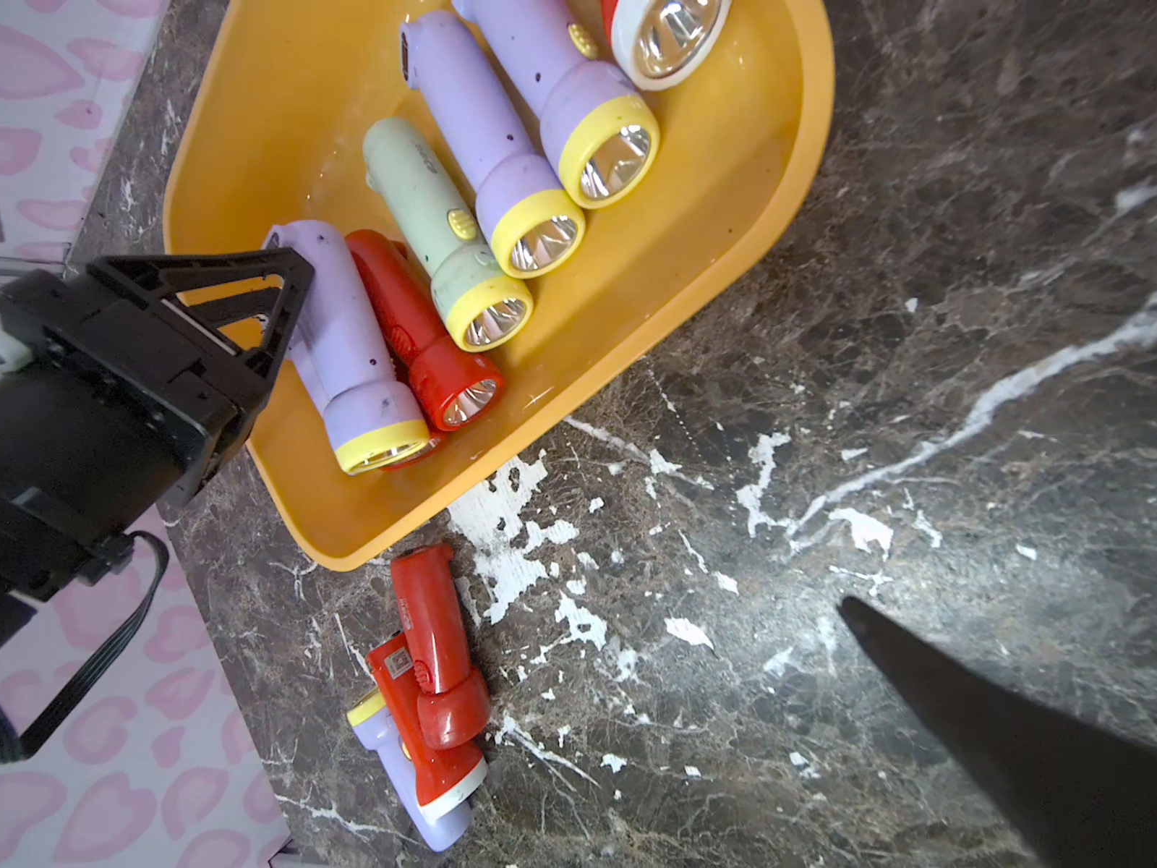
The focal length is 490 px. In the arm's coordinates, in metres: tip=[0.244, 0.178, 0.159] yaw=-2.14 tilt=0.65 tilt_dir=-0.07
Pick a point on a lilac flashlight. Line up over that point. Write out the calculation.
Lilac flashlight: at (374, 420)
Spot straight below the gripper: (722, 576)
Gap right in the picture: about -0.149 m
Gap up in the picture: about 0.067 m
Picture right, in the arm's axes = (cos(yaw), sin(yaw)) = (cos(-2.14), sin(-2.14)) = (-0.539, -0.842)
Picture up, in the arm's axes = (-sin(yaw), cos(yaw)) = (0.842, -0.539)
Move = gap right * picture right + gap up * picture up = -0.149 * (-0.539, -0.842) + 0.067 * (0.842, -0.539) = (0.137, 0.089) m
Goal = tip + move = (0.244, 0.178) + (0.137, 0.089) = (0.381, 0.267) m
Length of the move = sqrt(0.137^2 + 0.089^2) = 0.163 m
Already lined up (within 0.02 m)? 0.163 >= 0.02, so no
